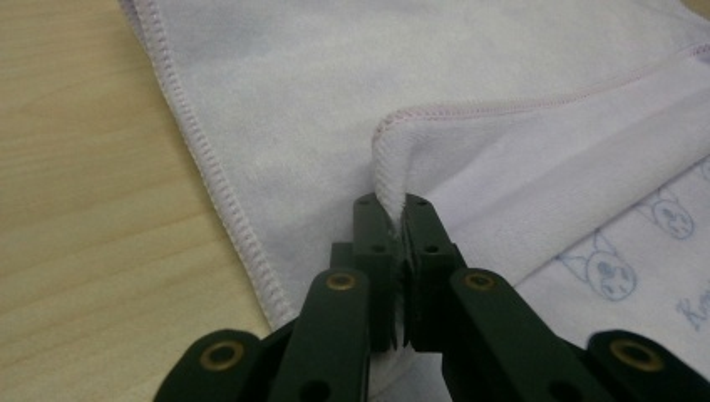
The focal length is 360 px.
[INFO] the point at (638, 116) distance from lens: 204 millimeters
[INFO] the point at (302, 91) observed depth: 141 millimeters
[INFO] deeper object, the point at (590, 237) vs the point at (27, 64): the point at (590, 237)
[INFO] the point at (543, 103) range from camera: 184 millimeters
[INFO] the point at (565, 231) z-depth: 140 millimeters
